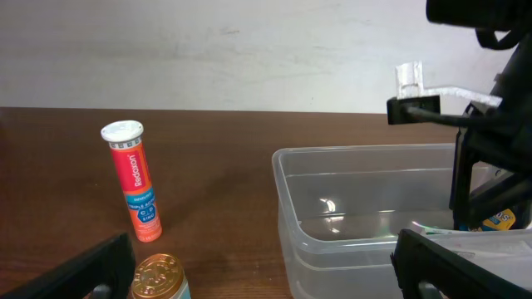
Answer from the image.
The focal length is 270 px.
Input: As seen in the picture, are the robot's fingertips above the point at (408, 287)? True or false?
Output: True.
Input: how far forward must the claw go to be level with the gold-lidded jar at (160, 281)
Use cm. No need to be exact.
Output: About 7 cm.
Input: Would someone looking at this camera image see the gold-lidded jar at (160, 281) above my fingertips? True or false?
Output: False.
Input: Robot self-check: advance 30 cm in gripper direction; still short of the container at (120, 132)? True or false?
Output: false
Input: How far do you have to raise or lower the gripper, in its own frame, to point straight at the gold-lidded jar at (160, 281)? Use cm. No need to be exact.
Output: 11 cm down.
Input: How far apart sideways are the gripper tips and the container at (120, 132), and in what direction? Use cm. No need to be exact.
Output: 13 cm to the left.
